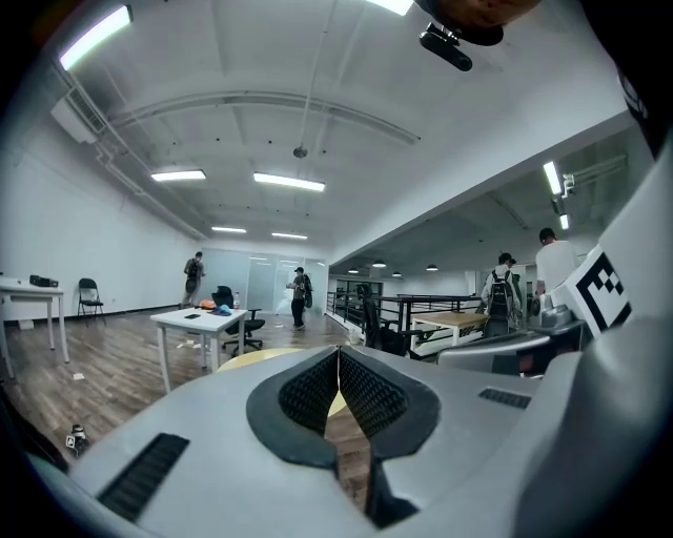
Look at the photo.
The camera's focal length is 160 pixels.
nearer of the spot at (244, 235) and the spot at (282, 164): spot at (282, 164)
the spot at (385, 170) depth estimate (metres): 2.91
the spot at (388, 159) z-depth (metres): 2.71
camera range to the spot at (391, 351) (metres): 1.34
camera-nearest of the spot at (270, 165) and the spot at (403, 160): spot at (403, 160)
